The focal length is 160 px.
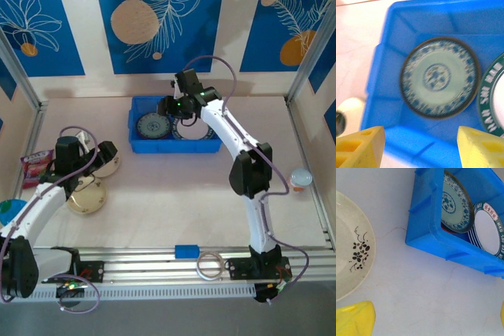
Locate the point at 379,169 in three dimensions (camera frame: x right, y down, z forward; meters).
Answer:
(-0.072, -0.150, 0.291)

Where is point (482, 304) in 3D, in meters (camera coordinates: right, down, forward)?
(0.159, 0.133, 0.396)

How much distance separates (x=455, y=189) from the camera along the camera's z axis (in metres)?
0.373

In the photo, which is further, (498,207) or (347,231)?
(498,207)

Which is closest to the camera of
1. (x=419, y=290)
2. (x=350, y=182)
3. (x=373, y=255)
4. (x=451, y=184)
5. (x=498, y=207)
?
(x=373, y=255)

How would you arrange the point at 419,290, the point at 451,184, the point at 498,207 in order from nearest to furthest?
the point at 419,290, the point at 451,184, the point at 498,207

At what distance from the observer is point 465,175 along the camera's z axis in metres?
0.383

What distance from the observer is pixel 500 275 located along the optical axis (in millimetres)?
418

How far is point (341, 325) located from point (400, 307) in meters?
0.200

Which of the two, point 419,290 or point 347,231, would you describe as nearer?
point 347,231

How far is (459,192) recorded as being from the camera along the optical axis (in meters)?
0.377

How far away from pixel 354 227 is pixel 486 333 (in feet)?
1.244

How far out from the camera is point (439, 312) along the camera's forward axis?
0.307m

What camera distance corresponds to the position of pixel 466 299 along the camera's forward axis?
36.3cm

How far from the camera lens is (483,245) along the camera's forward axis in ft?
1.332

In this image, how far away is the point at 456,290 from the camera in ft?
1.140

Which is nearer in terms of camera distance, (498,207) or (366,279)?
(366,279)

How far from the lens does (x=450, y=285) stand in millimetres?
341

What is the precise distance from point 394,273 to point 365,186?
150 mm

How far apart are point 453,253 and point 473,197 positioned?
0.240 metres

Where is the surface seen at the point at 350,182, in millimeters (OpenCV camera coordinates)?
(-107, -108, 253)

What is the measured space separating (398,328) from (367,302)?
18.3 cm

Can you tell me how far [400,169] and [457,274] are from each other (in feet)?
0.833
